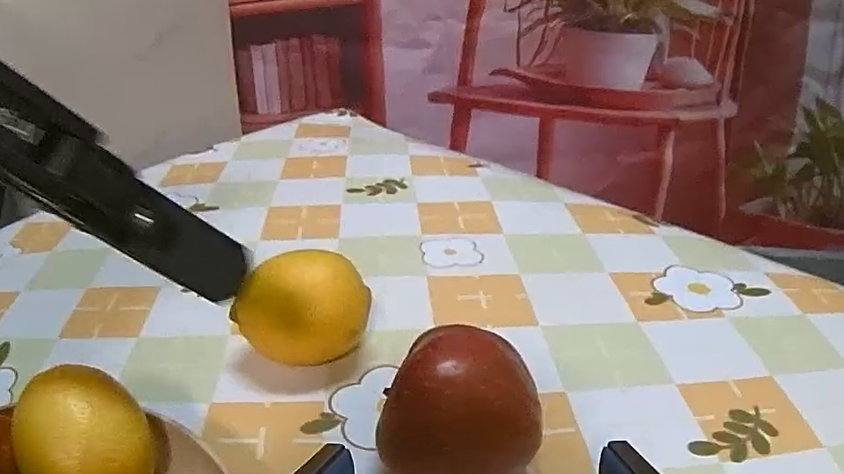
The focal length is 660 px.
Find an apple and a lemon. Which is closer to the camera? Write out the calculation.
Apple: pixel (460, 418), depth ≈ 21.8 cm
Lemon: pixel (304, 307), depth ≈ 28.5 cm
Depths: 21.8 < 28.5
Answer: apple
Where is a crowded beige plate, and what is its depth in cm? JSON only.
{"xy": [187, 470], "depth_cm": 22.4}
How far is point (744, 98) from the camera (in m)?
0.910
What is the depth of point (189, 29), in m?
1.050
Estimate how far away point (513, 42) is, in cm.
84.9
